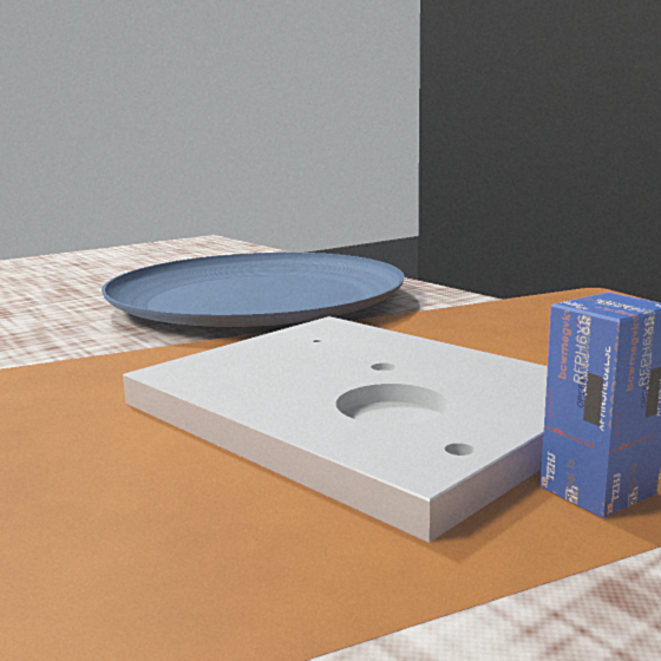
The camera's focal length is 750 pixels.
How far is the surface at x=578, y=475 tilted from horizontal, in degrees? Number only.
90
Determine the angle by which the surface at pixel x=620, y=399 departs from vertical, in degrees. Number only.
0
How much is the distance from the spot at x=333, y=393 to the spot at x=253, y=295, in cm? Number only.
23.1
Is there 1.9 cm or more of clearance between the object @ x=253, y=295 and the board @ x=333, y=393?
No
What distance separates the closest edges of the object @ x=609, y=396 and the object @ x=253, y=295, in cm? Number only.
19.6
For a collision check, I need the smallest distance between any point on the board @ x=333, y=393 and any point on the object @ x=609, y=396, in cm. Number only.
0.7
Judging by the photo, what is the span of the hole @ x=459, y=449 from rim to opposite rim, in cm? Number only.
1.0
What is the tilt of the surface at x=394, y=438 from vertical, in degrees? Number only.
90
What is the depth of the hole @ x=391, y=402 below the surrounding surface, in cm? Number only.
0.8
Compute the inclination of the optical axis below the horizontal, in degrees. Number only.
16
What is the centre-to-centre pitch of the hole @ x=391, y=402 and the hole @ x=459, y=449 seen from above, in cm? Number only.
4.7
